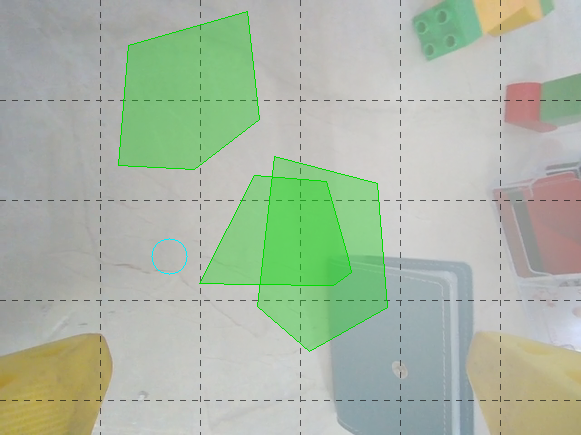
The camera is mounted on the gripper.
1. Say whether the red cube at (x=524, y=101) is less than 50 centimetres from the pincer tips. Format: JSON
{"estimate": true}
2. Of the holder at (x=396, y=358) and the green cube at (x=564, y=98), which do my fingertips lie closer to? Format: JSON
{"estimate": "holder"}
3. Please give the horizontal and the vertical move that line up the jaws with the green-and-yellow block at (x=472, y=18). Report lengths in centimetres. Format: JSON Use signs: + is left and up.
{"left_cm": -12.0, "up_cm": 8.9}
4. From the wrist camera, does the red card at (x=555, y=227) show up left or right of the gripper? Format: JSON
{"estimate": "right"}
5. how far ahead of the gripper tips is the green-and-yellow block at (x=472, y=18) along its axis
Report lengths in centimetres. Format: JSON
{"estimate_cm": 19.1}
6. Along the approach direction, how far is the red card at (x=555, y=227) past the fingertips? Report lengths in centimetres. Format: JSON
{"estimate_cm": 18.2}
